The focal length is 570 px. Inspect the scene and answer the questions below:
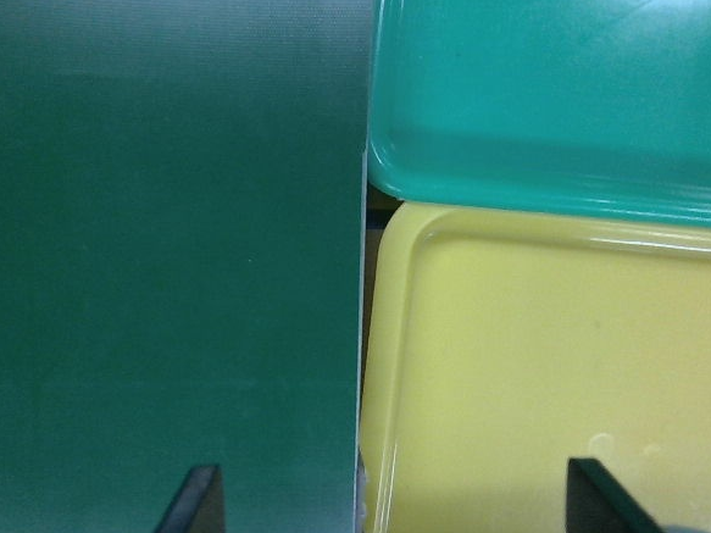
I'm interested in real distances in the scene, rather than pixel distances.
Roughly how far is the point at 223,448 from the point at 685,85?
0.907 ft

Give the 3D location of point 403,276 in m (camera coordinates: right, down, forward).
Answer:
(0.021, 0.004, 0.255)

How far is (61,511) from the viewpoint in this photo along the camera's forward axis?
8.16 inches

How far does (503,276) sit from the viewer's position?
11.37 inches

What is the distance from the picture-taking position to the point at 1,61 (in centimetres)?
18.6

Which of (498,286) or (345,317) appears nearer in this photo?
(345,317)

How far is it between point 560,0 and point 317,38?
142 mm

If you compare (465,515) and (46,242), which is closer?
(46,242)

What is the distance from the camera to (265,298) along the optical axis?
20.8 centimetres

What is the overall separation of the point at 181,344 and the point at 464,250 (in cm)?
14.6

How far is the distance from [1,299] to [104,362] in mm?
41

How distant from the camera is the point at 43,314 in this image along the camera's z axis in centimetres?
19.8

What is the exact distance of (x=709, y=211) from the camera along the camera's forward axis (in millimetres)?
268

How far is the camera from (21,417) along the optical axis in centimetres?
20.1

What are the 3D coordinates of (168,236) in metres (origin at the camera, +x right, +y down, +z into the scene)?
(-0.066, -0.011, 0.201)

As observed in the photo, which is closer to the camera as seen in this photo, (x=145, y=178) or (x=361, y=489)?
(x=145, y=178)

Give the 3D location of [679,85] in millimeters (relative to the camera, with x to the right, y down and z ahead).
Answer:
(162, -90, 284)

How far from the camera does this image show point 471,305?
289 millimetres

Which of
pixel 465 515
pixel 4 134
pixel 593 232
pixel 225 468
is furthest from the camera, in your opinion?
pixel 465 515

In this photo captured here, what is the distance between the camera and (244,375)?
21.0 cm

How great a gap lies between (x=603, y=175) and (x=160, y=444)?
236 millimetres

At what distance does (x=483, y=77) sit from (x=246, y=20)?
0.125 metres

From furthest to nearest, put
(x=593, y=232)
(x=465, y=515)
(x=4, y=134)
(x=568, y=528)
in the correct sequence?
1. (x=465, y=515)
2. (x=593, y=232)
3. (x=4, y=134)
4. (x=568, y=528)
